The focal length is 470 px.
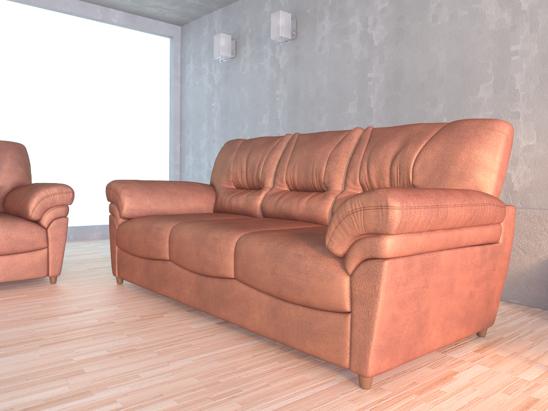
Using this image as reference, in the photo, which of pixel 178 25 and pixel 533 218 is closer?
pixel 533 218

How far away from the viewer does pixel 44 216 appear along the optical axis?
9.45 feet

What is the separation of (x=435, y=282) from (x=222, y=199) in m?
1.72

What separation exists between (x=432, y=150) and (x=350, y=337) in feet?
3.22

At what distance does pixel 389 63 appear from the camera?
3.46 m

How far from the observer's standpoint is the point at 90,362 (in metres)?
1.72

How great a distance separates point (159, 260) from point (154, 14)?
369cm

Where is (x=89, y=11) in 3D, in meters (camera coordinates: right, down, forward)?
(-1.92, -2.02, 4.94)

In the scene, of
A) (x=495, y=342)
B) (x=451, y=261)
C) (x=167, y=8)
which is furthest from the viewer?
(x=167, y=8)

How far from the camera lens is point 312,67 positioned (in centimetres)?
404

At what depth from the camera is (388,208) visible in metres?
1.41

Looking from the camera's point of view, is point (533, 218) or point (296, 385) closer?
point (296, 385)

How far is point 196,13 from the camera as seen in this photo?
5176mm

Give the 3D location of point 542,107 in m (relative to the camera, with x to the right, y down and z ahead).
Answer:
(1.53, -0.56, 2.70)

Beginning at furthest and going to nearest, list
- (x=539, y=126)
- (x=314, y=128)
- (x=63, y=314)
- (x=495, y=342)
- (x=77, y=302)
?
(x=314, y=128)
(x=539, y=126)
(x=77, y=302)
(x=63, y=314)
(x=495, y=342)

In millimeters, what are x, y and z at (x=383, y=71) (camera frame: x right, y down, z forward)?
(807, -989, 3501)

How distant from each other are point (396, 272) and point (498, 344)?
0.84 meters

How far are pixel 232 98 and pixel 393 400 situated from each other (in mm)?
3919

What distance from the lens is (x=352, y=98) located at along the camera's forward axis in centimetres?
372

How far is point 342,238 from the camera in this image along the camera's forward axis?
1550 mm

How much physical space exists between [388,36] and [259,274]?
2375 millimetres

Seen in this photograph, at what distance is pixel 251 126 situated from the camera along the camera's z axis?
15.3 ft

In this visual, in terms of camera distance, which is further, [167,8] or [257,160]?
[167,8]
